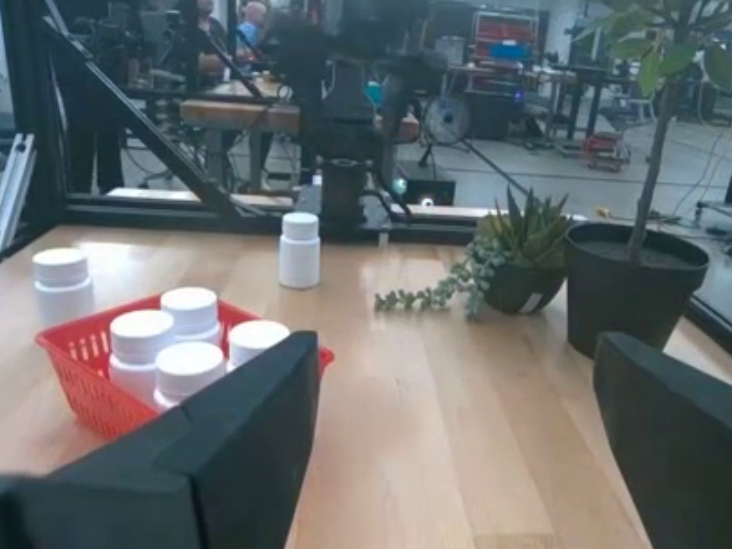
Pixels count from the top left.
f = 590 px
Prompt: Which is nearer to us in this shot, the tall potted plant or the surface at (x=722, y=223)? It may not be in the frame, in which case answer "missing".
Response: The tall potted plant.

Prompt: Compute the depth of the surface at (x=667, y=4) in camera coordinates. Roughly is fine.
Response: ~39 cm.

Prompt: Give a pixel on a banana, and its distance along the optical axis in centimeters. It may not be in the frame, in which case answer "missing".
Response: missing

